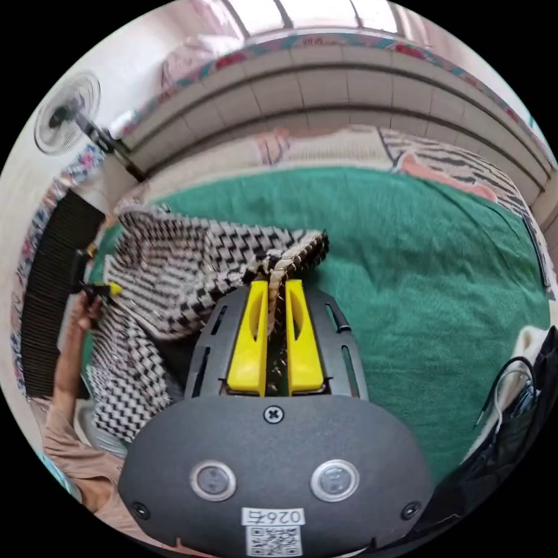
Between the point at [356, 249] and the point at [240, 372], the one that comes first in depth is the point at [240, 372].
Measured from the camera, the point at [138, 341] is 21 cm away.
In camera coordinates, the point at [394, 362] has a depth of 14 cm.
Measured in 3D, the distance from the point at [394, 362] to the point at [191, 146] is 133 cm.
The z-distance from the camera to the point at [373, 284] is 18 cm.
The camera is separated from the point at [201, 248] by 24 cm.
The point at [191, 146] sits 80 cm from the camera.
